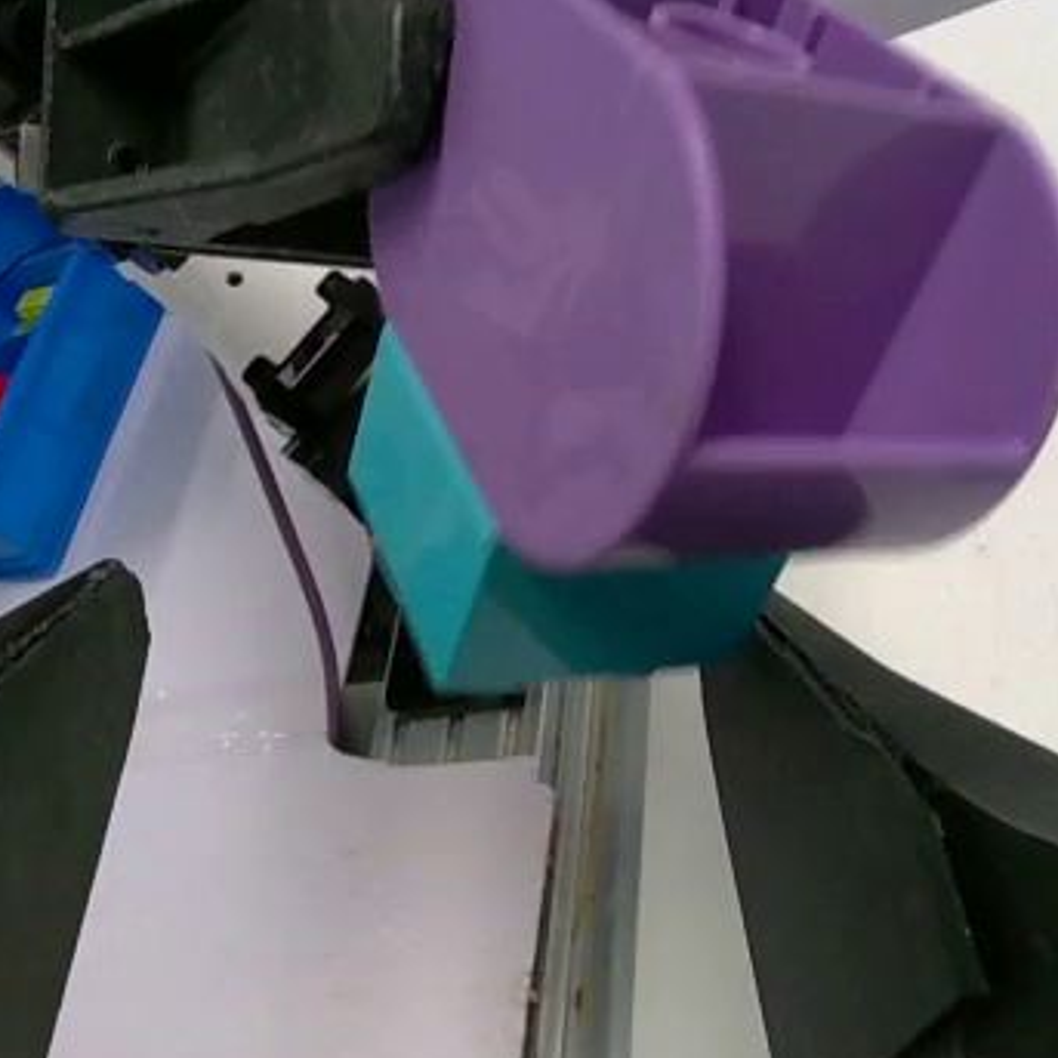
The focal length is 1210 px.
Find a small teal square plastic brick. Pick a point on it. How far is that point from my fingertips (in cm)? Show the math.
Where the fingertips would meet: at (421, 587), depth ≈ 14.9 cm
Small teal square plastic brick: at (495, 621), depth ≈ 10.2 cm
Forward = object depth − fingertip depth = 10.2 − 14.9 = -4.7 cm
Right of the fingertips ≈ 0.8 cm
Down from the fingertips ≈ -0.2 cm
Distance = √(forward² + right² + down²) = √((-4.7)² + 0.8² + (-0.2)²) = 4.8 cm
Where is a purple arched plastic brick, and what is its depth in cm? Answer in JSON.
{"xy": [646, 334], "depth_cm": 7.7}
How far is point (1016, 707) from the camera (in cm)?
41.2
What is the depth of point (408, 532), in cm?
11.2
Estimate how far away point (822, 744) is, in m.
0.099
